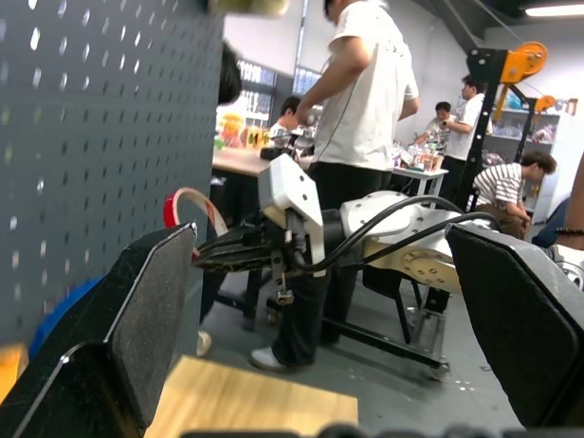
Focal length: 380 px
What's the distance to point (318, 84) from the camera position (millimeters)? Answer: 1179 millimeters.
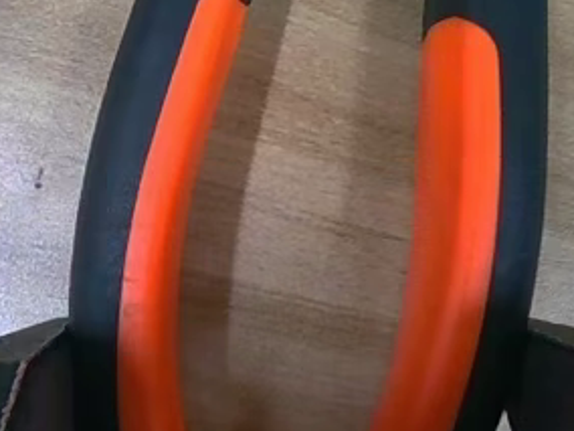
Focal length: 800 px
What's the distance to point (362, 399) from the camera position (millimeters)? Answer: 111 millimeters.
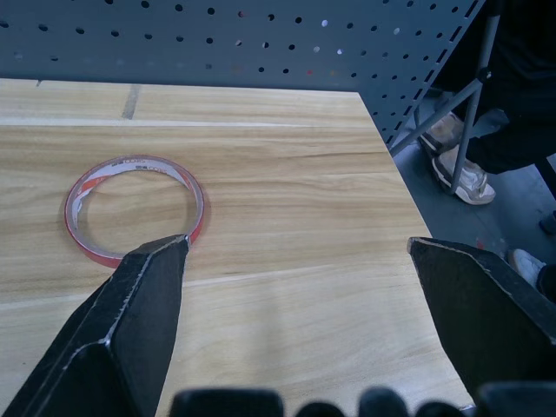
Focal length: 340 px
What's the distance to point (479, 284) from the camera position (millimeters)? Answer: 73 millimeters.
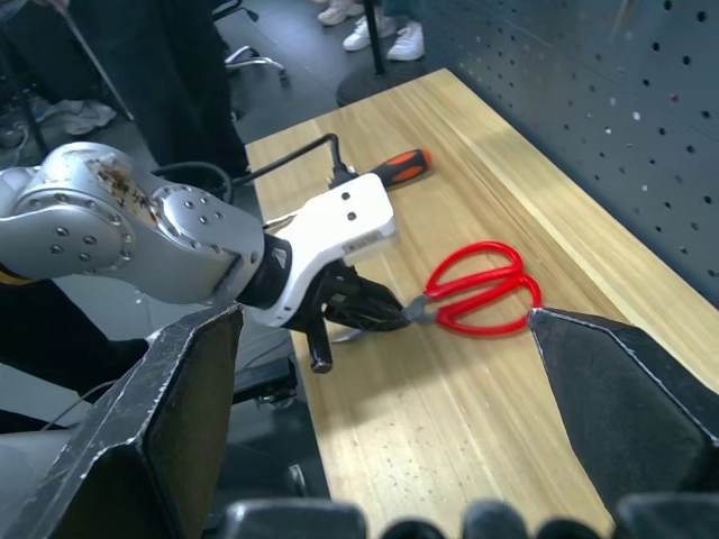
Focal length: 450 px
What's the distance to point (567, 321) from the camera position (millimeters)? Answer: 90 millimeters.
